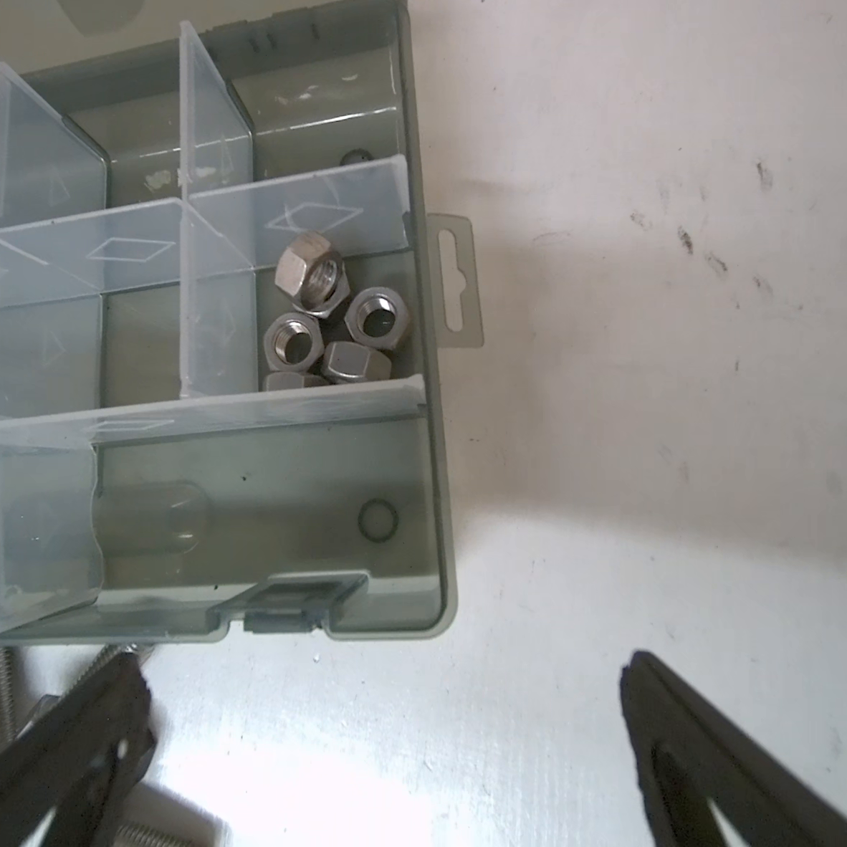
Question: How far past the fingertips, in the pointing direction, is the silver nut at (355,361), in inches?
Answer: Projected onto the approach axis, the distance from the fingertips to the silver nut at (355,361) comes to 4.0 inches.

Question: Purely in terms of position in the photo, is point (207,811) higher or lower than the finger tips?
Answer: In the photo, point (207,811) appears lower than the finger tips.

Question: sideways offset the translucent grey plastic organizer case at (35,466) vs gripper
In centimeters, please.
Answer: Compared with the fingertips, the translucent grey plastic organizer case at (35,466) sits off to the side by 12.5 centimeters left.

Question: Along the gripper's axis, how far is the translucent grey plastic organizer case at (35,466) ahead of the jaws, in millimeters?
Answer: Projected onto the approach axis, the distance from the fingertips to the translucent grey plastic organizer case at (35,466) comes to 85 millimeters.

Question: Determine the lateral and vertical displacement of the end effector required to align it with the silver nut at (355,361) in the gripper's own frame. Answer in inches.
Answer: The in-plane displacement from the gripper axis to the silver nut at (355,361) amounts to 0.3 inches left and 1.0 inches up.

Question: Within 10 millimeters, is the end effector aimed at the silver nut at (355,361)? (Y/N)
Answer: N

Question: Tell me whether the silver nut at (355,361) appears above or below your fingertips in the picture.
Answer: In the picture, the silver nut at (355,361) is above the fingertips.

